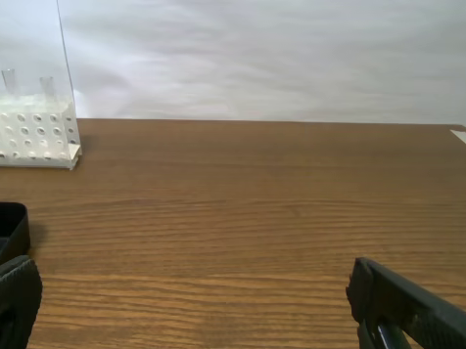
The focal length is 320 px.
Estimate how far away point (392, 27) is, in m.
0.542
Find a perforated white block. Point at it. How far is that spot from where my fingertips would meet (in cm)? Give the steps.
Where the fingertips would meet: at (196, 274), depth ≈ 9.8 cm
Perforated white block: at (4, 131), depth ≈ 43.6 cm
Forward = object depth - fingertip depth = 43.6 - 9.8 = 33.8 cm
Right of the fingertips ≈ -26.3 cm
Down from the fingertips ≈ -9.5 cm
Distance = √(forward² + right² + down²) = √(33.8² + (-26.3)² + (-9.5)²) = 43.9 cm
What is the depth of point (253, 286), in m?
0.304
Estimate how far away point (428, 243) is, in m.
0.358
